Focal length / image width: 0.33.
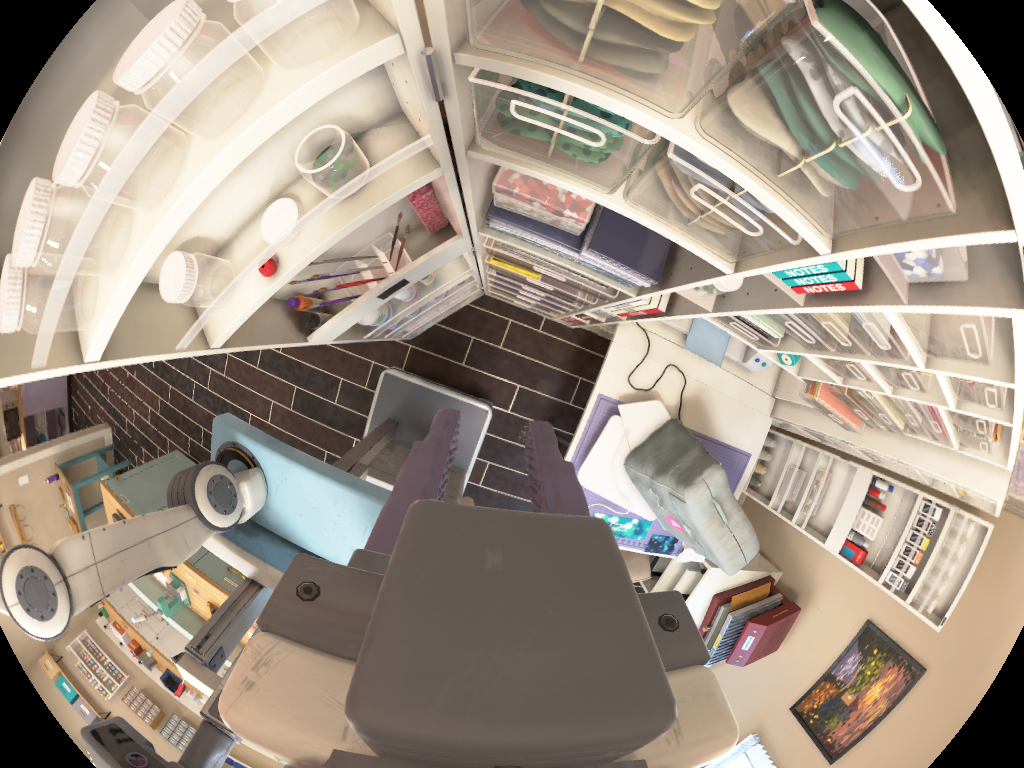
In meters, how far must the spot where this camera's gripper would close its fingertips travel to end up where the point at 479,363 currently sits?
1.584

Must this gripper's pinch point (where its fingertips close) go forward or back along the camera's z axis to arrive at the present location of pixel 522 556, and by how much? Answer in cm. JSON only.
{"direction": "back", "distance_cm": 12.8}

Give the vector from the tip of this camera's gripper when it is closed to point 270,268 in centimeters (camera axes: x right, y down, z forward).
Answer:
(-28.1, -16.1, 15.5)

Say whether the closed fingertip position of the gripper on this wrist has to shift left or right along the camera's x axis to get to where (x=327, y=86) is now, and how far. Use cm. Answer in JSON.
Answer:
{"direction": "left", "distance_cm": 11.2}

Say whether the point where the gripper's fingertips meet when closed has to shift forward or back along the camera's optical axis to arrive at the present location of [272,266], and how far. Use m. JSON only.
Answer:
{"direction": "forward", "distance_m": 0.157}

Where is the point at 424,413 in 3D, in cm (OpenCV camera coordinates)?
(-40.4, 13.6, 153.6)

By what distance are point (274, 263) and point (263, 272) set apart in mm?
18

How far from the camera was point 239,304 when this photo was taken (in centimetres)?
34.1

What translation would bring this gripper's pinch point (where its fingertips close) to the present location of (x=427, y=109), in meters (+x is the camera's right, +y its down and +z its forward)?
(-0.063, -0.258, 0.053)

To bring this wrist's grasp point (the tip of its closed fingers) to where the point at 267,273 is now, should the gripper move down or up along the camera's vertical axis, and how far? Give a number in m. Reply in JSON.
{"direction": "up", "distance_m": 0.156}

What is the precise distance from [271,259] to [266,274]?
0.063 feet

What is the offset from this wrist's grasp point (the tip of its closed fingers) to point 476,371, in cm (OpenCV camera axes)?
(-17.3, -8.7, 157.6)

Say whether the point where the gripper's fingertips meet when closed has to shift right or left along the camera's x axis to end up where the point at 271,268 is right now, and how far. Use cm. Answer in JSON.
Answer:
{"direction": "left", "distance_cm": 28.0}

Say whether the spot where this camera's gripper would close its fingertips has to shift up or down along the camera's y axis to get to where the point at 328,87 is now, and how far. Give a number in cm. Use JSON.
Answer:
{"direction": "up", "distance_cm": 21.8}

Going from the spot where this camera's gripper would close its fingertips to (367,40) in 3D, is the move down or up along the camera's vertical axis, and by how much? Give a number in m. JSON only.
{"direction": "up", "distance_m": 0.242}

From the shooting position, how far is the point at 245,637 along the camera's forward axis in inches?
39.39

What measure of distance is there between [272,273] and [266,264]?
1.5 cm

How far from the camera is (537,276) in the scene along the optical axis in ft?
2.944

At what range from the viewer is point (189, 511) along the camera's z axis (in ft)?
0.952

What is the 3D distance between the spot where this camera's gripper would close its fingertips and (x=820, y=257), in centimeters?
32.0
